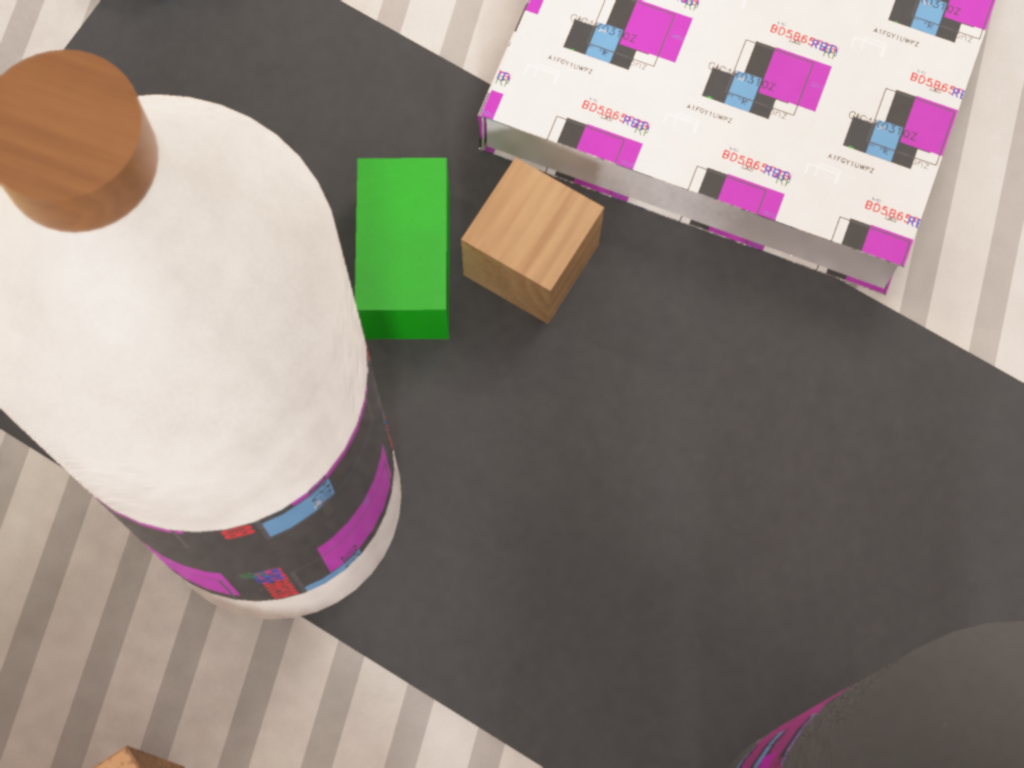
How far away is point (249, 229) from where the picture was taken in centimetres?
35.6

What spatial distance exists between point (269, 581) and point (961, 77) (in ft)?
1.02

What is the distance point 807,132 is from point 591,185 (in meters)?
0.08

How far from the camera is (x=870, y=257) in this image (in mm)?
610

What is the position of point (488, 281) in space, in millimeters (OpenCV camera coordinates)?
(-9, -37, 623)

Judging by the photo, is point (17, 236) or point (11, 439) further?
point (11, 439)

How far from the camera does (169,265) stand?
13.36 inches

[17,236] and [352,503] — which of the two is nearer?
[17,236]

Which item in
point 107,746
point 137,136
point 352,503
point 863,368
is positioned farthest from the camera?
point 863,368

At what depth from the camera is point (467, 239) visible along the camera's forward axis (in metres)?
0.60

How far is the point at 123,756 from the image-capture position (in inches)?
19.32

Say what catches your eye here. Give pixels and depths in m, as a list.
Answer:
- bottle (189, 336): 0.352 m

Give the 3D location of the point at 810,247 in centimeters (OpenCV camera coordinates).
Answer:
(10.9, -5.0, 62.1)

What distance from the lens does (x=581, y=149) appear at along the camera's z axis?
61.3 centimetres

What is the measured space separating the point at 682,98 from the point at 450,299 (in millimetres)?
112

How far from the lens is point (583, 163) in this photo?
2.060 ft

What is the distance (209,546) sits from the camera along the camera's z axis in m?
0.47

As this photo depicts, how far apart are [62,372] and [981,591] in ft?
1.19
